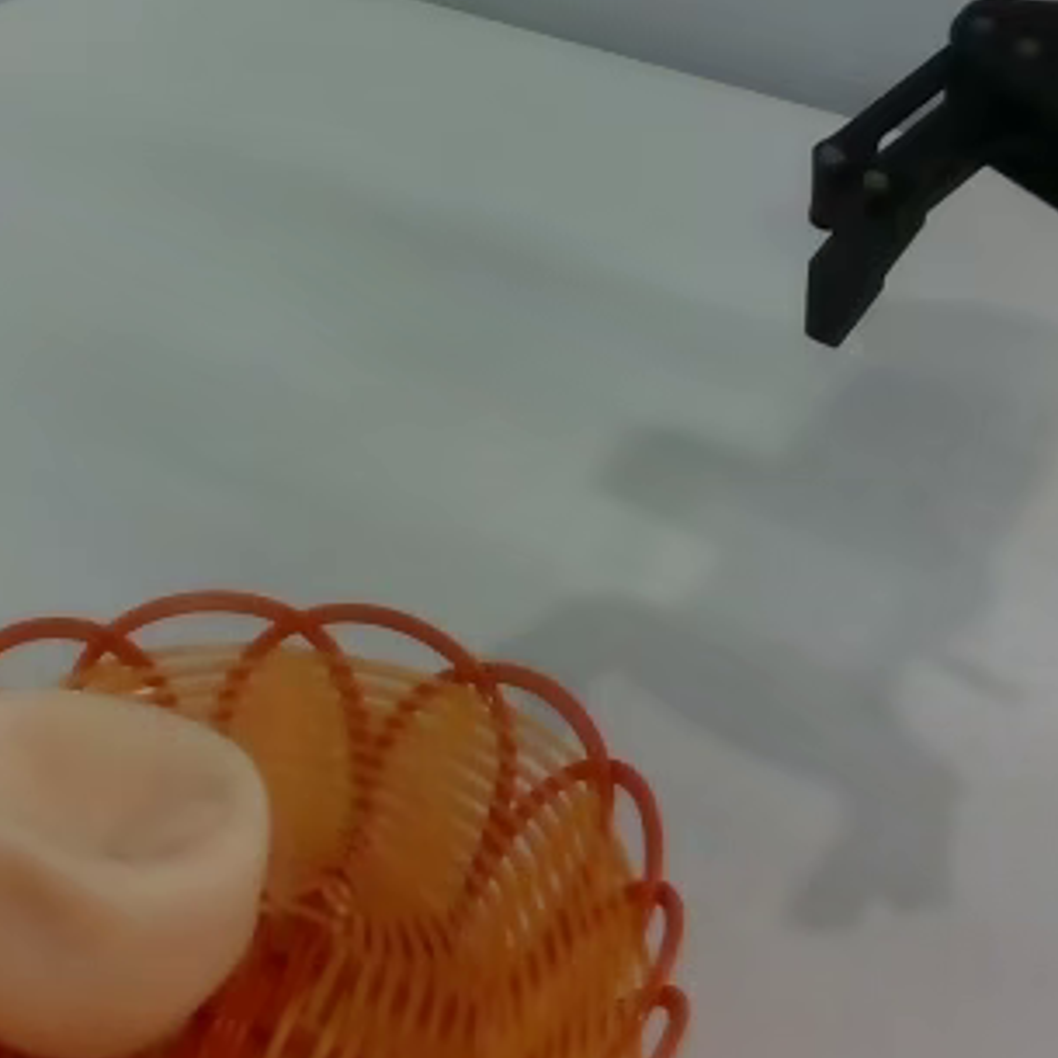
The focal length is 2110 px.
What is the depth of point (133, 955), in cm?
31.4
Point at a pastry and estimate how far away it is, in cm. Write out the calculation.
Location: (74, 862)
Opposite edges: (4, 1044), (120, 695)
Apparent size = sqrt((120 - 4)^2 + (1044 - 695)^2) = 368 px
True size: about 5.9 cm
Depth = focal length * true size / apparent size = 2110 * 5.9 / 368 = 33.8 cm
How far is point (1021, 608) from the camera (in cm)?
54.7
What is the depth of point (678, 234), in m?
0.750
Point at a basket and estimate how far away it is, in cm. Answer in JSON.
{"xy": [532, 983], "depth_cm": 34.2}
